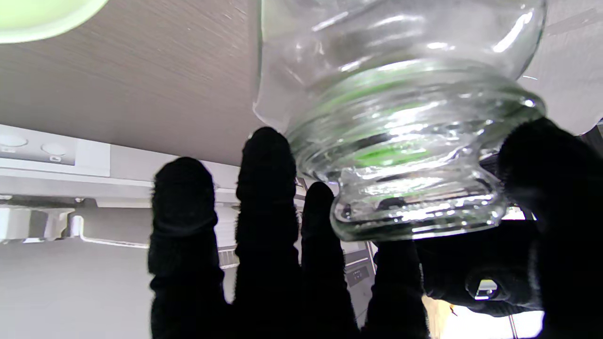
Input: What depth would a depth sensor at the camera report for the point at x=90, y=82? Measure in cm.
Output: 25.8
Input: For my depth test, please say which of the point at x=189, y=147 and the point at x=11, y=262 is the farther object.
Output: point at x=189, y=147
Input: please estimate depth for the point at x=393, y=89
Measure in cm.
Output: 6.9
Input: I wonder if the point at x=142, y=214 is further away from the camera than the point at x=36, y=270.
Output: Yep
